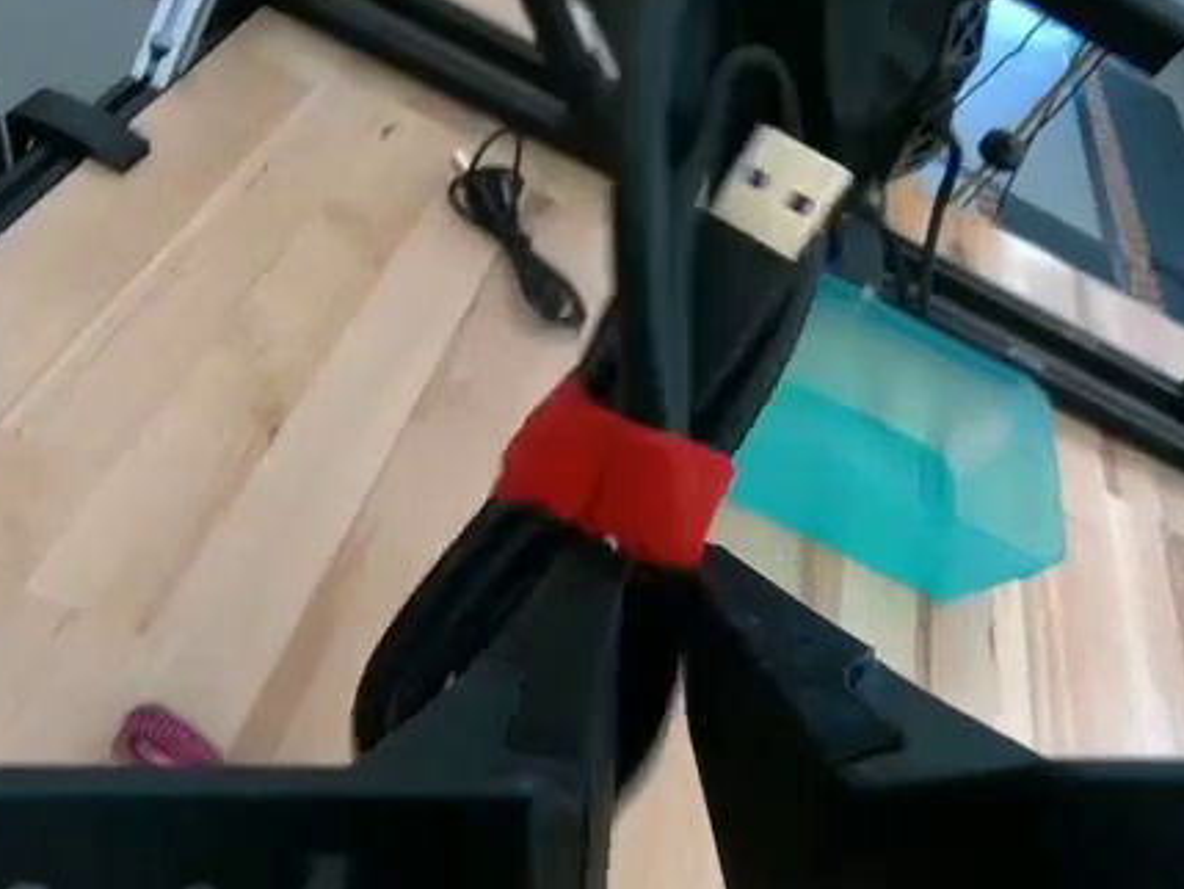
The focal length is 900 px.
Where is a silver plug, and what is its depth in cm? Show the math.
Pixel: (776, 186)
Opposite edges: (735, 166), (825, 220)
Size in the image = sqrt((825 - 735)^2 + (220 - 166)^2) = 105 px
True size ≈ 1.2 cm
Depth = focal length * true size / size in the image = 900 * 1.2 / 105 = 10.3 cm
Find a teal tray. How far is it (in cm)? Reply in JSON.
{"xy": [923, 459], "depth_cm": 53.0}
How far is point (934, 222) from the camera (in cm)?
61.0
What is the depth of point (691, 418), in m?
0.101
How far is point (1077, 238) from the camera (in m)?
2.743
